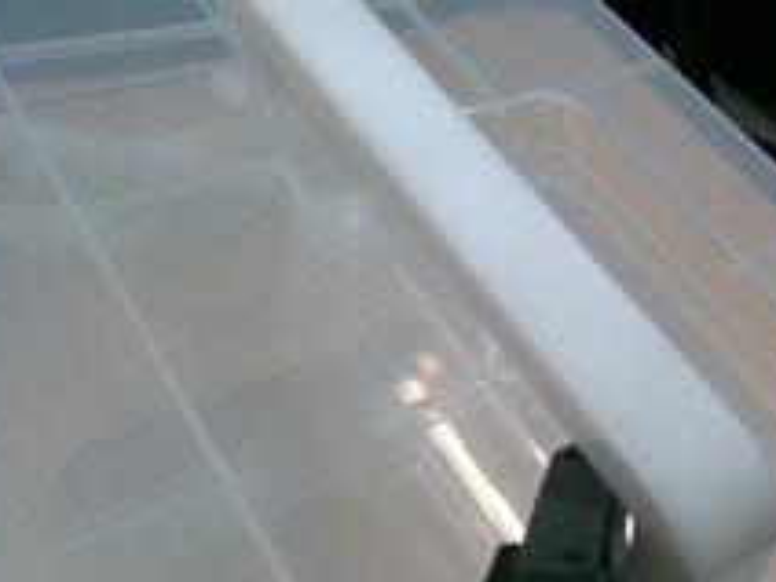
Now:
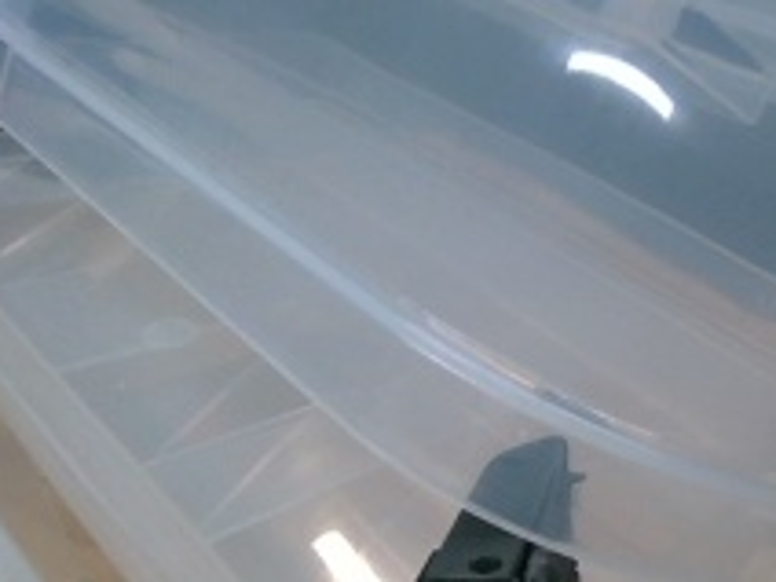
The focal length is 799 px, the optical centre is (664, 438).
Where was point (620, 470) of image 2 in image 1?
moved
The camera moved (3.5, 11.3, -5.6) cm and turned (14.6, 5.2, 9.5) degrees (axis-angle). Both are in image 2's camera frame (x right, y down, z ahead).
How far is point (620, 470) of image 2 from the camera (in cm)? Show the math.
Same point in image 1: it moved, so can't triangulate
Estimated depth ~ 9.5 cm
